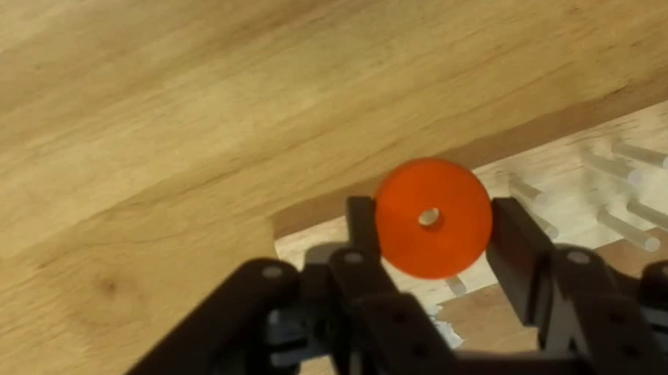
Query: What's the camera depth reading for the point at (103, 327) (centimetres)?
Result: 25.1 centimeters
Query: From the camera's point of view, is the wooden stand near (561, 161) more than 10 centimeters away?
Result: yes
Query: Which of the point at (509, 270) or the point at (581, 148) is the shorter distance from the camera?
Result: the point at (509, 270)
